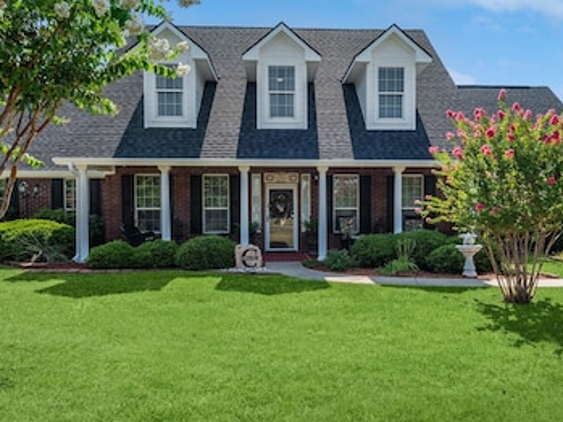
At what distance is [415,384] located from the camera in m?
5.66

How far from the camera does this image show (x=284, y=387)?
559 cm

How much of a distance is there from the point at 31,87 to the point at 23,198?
15090 millimetres

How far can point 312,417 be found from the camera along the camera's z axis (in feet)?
16.0

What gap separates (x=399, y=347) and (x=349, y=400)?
1851 millimetres

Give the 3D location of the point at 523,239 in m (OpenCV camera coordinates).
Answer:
(4.30, 0.50, 9.16)

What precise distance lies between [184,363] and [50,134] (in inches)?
585

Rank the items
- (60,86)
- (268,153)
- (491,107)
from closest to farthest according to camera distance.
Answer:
1. (60,86)
2. (268,153)
3. (491,107)

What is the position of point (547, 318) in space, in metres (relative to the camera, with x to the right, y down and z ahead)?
(4.25, 1.71, 8.24)

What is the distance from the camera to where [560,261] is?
49.5 feet

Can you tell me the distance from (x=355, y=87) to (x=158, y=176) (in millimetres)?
7299

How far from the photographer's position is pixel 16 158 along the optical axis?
594 cm

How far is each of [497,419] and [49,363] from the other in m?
5.05

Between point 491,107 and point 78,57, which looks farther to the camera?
point 491,107

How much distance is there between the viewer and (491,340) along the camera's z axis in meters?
7.16

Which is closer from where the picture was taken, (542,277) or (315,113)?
(542,277)

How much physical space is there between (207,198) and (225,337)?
9512 millimetres

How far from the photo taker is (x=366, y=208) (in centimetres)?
1629

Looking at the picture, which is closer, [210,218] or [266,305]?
[266,305]

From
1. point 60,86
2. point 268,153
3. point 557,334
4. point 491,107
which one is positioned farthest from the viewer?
point 491,107

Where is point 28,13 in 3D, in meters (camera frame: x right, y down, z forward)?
(-2.40, -1.88, 5.08)

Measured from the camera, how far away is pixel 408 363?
6285mm

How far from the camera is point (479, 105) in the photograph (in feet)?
62.1
